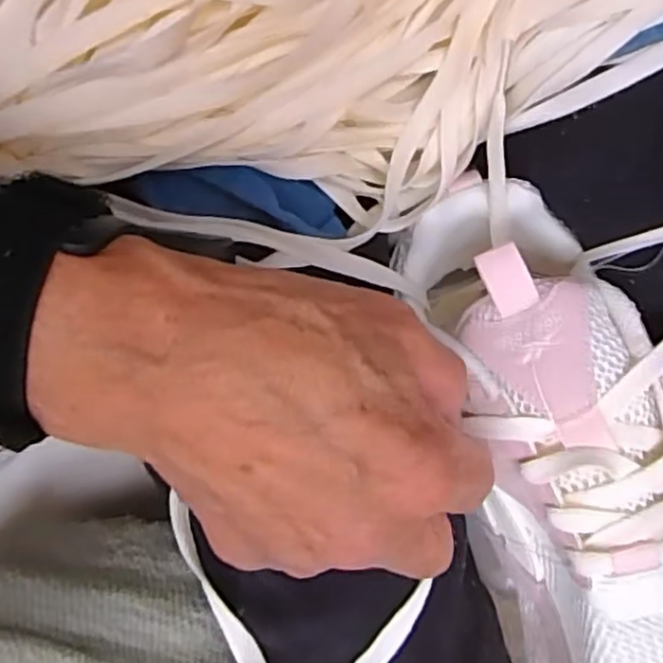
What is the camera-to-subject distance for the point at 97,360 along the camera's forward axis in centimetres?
17.5

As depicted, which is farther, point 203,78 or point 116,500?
point 116,500

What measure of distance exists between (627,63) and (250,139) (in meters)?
0.135

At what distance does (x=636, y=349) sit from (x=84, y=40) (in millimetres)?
201

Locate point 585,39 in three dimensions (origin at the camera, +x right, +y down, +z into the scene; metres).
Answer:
(0.090, -0.104, 0.242)

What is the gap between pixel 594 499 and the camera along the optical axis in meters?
0.239

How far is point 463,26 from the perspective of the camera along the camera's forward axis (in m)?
0.250

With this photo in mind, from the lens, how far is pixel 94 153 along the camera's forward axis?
24.8cm

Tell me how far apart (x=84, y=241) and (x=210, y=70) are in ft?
0.278

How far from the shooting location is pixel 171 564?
49.1 centimetres

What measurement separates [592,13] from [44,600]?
1.373ft

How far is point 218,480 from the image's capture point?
19.6 centimetres

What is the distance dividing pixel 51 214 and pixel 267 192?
92 mm

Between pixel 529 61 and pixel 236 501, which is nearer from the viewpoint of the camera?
pixel 236 501

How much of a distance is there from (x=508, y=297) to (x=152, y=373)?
0.411 ft

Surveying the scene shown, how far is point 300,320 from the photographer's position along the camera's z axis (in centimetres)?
18.8

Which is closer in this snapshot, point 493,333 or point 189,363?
point 189,363

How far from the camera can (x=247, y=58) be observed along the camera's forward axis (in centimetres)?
23.2

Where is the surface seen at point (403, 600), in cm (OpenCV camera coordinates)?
(2.6, 9.1, 25.7)

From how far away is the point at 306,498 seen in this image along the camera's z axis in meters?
0.194

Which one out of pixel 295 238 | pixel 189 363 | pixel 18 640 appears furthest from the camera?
pixel 18 640

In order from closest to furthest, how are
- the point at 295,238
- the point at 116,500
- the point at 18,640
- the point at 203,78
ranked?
the point at 203,78 → the point at 295,238 → the point at 18,640 → the point at 116,500

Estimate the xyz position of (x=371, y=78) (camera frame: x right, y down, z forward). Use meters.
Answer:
(0.014, -0.088, 0.248)
